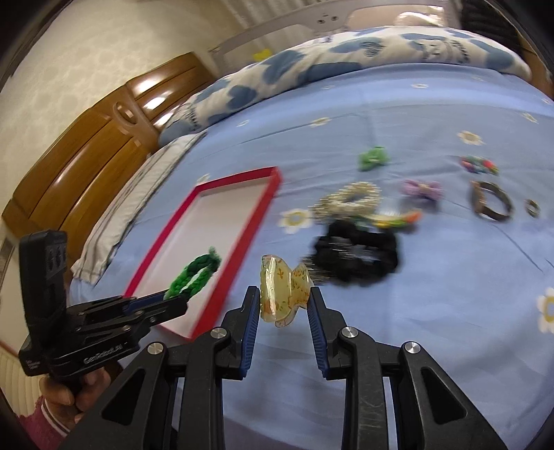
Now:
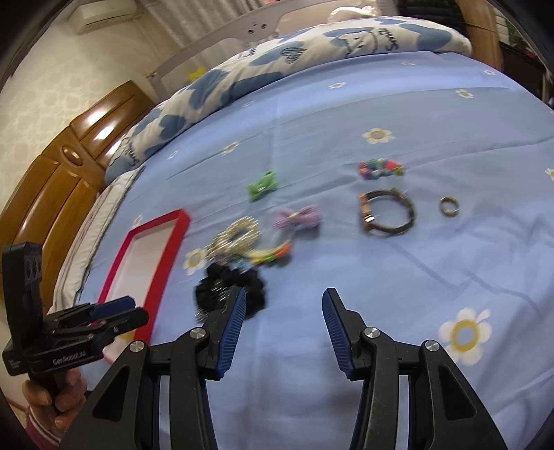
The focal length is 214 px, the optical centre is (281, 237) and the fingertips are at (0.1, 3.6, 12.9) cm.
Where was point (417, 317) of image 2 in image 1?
[521, 290]
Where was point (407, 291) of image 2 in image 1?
[514, 268]
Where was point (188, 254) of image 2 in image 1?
[283, 213]
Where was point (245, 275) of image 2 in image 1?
[379, 234]
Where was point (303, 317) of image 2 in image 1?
[438, 282]
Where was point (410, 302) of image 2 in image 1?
[517, 277]
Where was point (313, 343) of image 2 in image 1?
[450, 308]
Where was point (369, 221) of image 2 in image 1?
[484, 204]
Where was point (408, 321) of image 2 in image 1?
[515, 292]
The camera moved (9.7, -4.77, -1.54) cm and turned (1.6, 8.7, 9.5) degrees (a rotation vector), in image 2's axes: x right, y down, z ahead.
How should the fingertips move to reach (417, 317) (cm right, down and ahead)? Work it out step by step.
Match in image 1: (521, 290)
Lens distortion: too large to triangulate
Depth ≈ 13.5 cm
Right of the camera ≈ 10.6 cm
Down from the camera ≈ 6.3 cm
Offset = (right, down, depth) - fingertips = (10.6, 6.3, 13.5) - (0.1, 3.6, 12.9) = (10.5, 2.7, 0.6) cm
Between the fingers? no
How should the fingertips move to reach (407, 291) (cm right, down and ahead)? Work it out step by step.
Match in image 1: (514, 268)
Lens distortion: too large to triangulate
Depth ≈ 15.2 cm
Right of the camera ≈ 10.5 cm
Down from the camera ≈ 4.5 cm
Offset = (right, down, depth) - fingertips = (10.5, 4.5, 15.2) - (0.1, 3.6, 12.9) = (10.4, 0.9, 2.3) cm
Between the fingers? no
